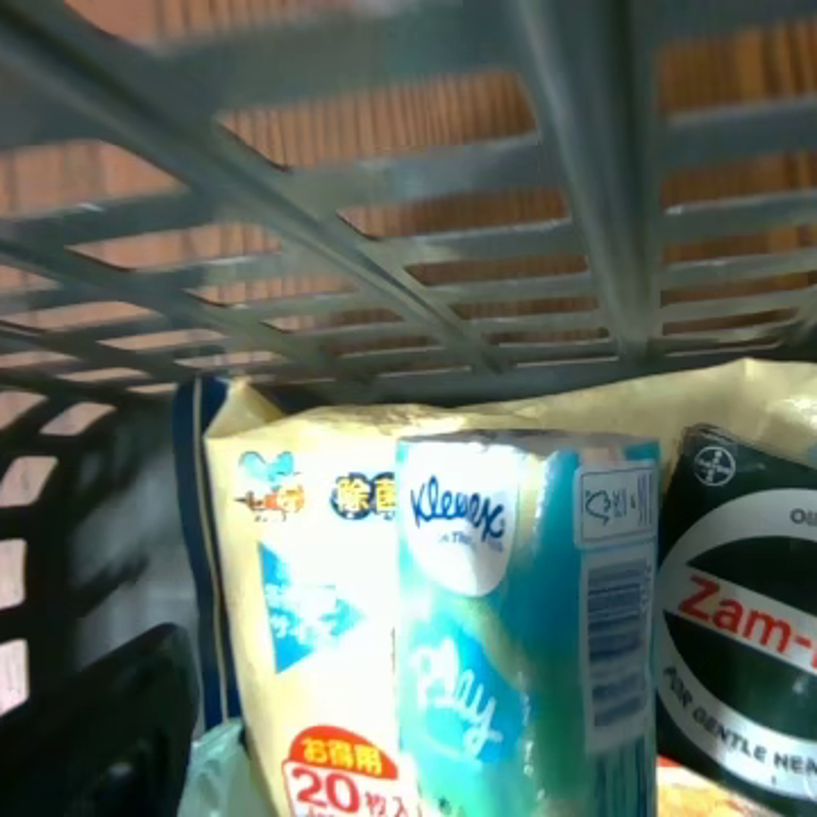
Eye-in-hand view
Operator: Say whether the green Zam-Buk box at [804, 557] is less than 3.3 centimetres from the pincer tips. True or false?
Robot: False
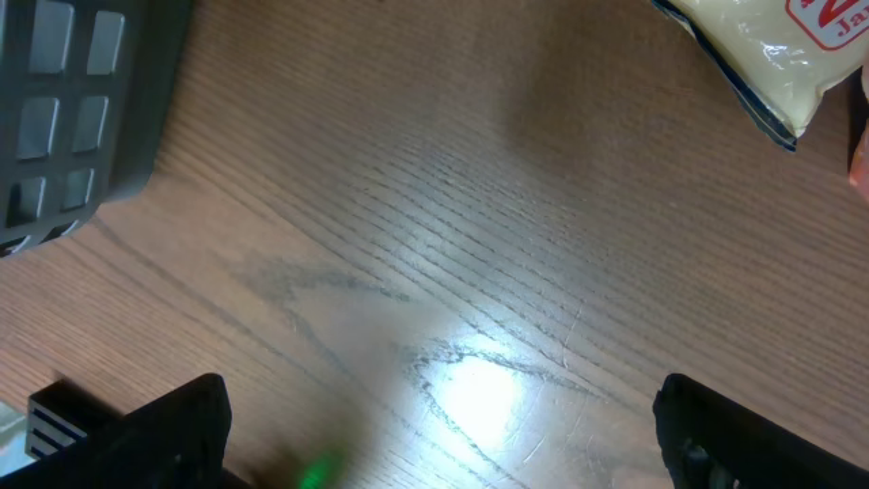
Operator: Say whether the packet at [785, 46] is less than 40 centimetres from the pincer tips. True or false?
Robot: True
